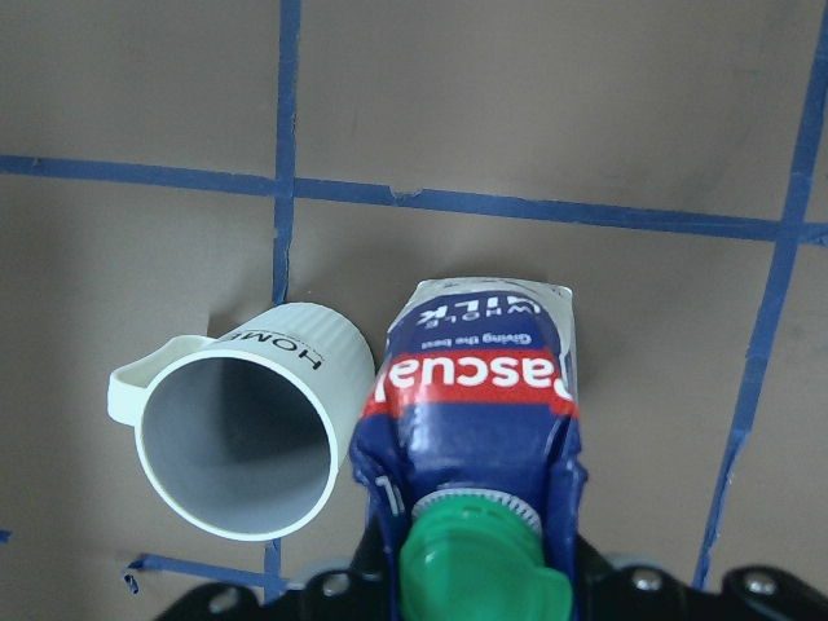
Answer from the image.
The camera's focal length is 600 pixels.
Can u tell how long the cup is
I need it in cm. approx. 11.5 centimeters
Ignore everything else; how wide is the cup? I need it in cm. approx. 8.1 centimeters
